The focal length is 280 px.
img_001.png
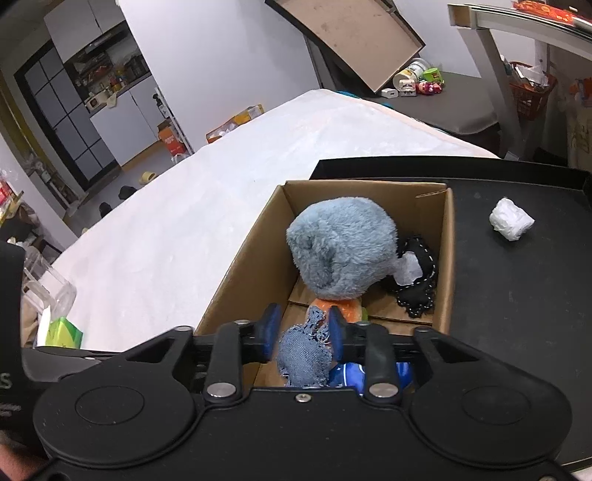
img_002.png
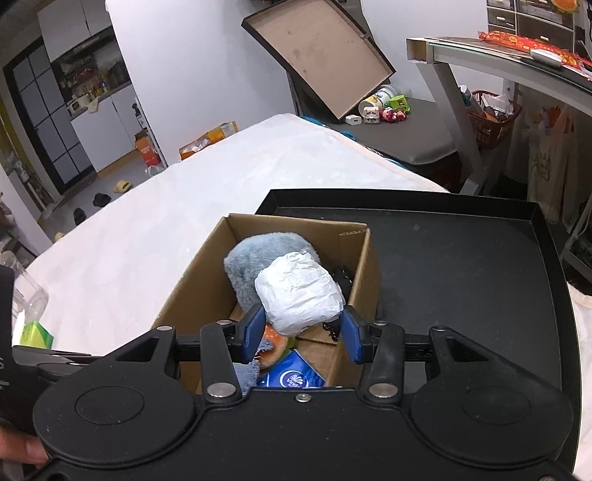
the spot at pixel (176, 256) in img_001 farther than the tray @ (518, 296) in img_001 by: 18.7 cm
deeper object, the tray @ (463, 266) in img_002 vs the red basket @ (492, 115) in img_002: The red basket
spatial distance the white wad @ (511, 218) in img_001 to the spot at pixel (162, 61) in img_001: 155.8 cm
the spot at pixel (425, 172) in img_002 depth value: 49.5 cm
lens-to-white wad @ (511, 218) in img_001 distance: 22.1 cm
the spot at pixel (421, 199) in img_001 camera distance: 20.0 cm
